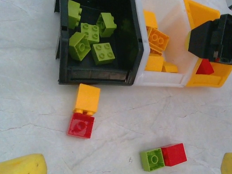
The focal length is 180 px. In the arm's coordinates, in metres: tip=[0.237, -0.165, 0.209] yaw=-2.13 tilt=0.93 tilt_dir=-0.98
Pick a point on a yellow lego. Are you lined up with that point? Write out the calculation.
Yellow lego: at (86, 98)
Where the gripper would land, going straight down: (68, 163)
Error right in the image ≈ 0.010 m
Error up in the image ≈ 0.089 m
Image right, in the arm's axes = (cos(yaw), sin(yaw)) = (cos(-2.13), sin(-2.13)) = (-0.531, -0.848)
Image up, in the arm's axes = (-sin(yaw), cos(yaw)) = (0.848, -0.531)
Move = error right × image right + error up × image up = 0.010 × (-0.531, -0.848) + 0.089 × (0.848, -0.531) = (0.070, -0.056) m
New position = tip + move = (0.237, -0.165) + (0.070, -0.056) = (0.307, -0.221) m
Distance to move = √(0.070² + (-0.056)²) = 0.090 m
Lined up (within 0.02 m)? 0.090 ≥ 0.02, so no
